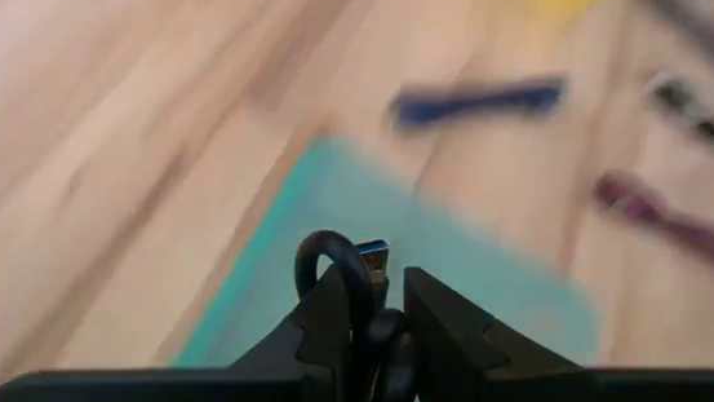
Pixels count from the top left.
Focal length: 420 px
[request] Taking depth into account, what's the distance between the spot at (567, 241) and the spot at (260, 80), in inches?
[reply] Estimated: 10.4 inches.
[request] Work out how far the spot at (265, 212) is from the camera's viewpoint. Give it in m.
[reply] 0.263 metres or so.
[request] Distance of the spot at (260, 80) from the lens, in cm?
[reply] Roughly 29.7 centimetres.
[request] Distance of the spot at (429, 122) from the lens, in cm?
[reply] The spot at (429, 122) sits about 33.0 centimetres away.
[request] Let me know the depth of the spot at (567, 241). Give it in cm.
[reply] Somewhere near 33.5 centimetres.
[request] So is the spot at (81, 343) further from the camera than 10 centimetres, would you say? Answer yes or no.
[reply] yes
